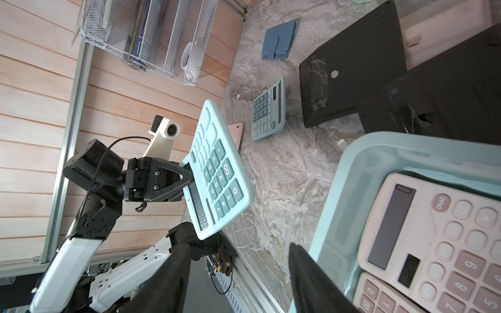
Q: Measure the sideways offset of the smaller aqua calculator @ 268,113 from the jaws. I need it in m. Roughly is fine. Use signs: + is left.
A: -0.07
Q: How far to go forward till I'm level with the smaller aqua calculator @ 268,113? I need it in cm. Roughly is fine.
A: 39
